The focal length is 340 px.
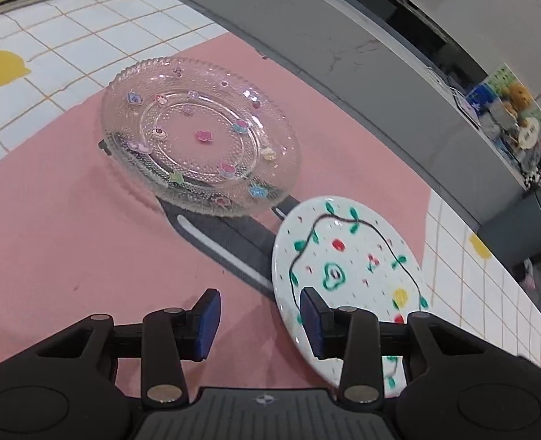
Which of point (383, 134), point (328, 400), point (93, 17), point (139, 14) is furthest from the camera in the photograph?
point (383, 134)

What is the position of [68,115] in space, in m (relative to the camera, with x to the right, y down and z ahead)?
(-0.132, -0.068, 0.183)

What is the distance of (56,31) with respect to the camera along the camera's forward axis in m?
0.212

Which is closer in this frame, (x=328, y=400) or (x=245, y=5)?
(x=328, y=400)

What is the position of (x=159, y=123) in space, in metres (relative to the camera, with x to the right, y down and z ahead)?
(-0.077, -0.066, 0.216)

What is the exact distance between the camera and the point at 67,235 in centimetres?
15.0

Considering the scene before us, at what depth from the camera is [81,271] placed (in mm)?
145

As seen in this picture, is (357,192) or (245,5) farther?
(245,5)

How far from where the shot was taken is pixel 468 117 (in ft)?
3.823

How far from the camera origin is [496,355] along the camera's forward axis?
0.064 meters

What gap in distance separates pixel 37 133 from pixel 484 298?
0.444 metres

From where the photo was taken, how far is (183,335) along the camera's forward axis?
0.093 metres

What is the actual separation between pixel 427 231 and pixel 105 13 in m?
0.392

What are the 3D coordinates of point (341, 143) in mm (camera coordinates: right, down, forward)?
(69, -74, 314)

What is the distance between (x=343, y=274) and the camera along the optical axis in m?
0.222

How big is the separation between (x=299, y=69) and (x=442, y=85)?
24.32 inches

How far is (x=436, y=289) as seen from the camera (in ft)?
0.915

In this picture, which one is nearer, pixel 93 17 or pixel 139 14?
pixel 93 17

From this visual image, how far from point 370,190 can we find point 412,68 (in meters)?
1.062

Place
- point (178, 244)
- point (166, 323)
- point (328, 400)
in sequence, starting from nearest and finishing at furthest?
1. point (328, 400)
2. point (166, 323)
3. point (178, 244)

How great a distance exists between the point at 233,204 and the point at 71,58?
0.581 feet

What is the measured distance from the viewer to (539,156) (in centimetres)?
124.0

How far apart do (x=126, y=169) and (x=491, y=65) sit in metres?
1.573
